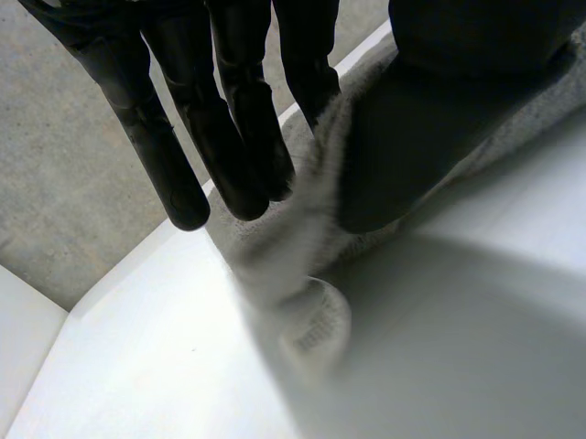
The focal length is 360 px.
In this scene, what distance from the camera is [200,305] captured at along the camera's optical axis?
9.48 inches

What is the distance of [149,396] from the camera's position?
199 millimetres

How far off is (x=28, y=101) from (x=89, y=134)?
86 millimetres

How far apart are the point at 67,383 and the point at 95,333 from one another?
5.8 centimetres

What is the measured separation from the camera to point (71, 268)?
0.580m

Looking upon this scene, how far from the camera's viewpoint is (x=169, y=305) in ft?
0.913

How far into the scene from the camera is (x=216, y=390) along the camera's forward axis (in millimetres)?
164

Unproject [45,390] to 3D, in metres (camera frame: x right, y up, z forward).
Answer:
(-0.241, -0.164, 0.346)

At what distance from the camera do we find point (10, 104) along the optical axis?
0.508 meters

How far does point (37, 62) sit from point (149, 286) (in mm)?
401

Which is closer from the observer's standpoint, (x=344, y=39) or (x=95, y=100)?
(x=95, y=100)

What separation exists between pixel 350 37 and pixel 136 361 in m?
0.642

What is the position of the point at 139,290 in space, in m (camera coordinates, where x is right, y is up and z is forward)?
(-0.158, -0.070, 0.366)

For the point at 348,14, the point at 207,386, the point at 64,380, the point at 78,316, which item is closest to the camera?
the point at 207,386

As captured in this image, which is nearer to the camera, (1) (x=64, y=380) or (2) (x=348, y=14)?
(1) (x=64, y=380)

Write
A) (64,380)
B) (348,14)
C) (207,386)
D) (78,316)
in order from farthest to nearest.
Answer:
(348,14), (78,316), (64,380), (207,386)

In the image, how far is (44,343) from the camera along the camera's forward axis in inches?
18.52

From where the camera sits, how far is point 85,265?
0.587 m

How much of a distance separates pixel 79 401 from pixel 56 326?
1.041 ft

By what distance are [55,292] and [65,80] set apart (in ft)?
1.085

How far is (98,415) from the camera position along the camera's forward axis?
22.5 centimetres

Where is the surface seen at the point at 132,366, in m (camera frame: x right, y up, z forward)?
(-0.110, -0.099, 0.244)
